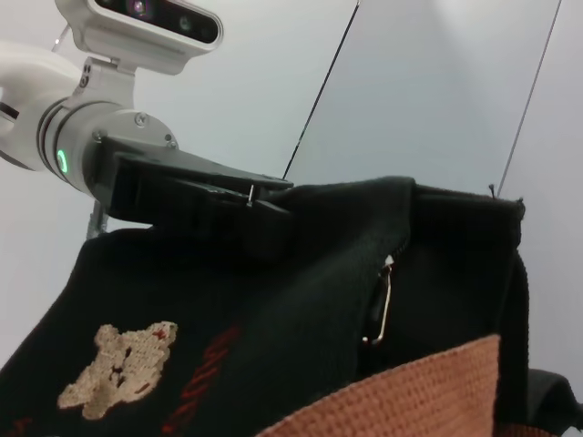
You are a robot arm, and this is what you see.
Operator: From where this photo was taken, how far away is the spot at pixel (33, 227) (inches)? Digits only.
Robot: 28.8
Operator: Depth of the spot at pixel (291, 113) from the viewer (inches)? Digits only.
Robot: 39.1
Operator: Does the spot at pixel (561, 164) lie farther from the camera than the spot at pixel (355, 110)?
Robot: No.
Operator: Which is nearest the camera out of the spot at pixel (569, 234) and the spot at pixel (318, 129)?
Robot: spot at pixel (569, 234)
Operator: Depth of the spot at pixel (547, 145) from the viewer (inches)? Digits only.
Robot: 27.2
